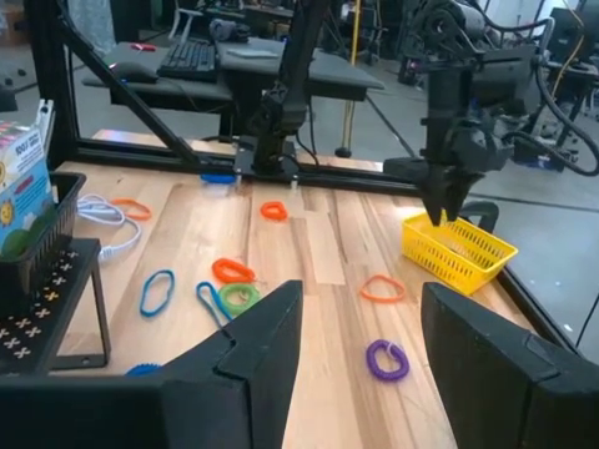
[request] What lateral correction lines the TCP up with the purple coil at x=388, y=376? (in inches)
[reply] 2.0 inches to the right.
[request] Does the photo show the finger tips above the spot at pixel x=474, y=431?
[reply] Yes.
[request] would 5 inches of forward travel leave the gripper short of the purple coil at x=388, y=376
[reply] Yes.
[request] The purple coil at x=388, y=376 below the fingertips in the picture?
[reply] Yes.
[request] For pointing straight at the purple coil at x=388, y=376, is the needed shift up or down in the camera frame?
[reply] Down.
